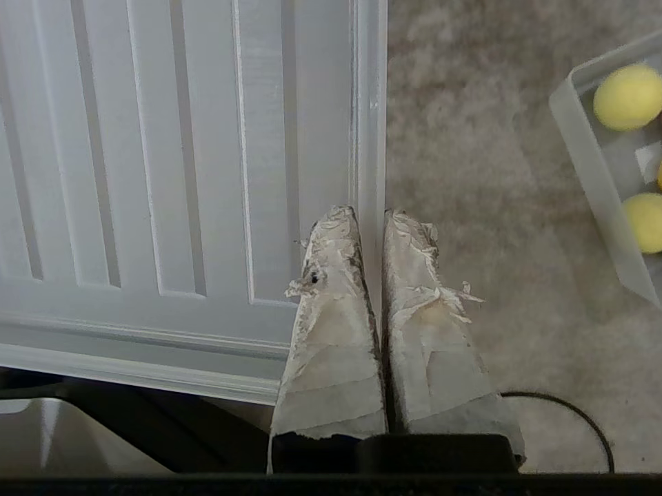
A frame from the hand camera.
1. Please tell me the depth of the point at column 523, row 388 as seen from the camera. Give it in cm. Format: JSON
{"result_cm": 54}
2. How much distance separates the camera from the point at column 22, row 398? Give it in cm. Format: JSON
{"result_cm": 31}
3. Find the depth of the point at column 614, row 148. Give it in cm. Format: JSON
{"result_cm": 50}
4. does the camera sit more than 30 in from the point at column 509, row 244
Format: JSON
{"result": false}
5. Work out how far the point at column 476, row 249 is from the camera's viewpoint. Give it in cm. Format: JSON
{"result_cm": 53}
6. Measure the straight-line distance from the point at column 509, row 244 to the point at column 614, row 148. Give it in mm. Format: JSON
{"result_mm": 159}
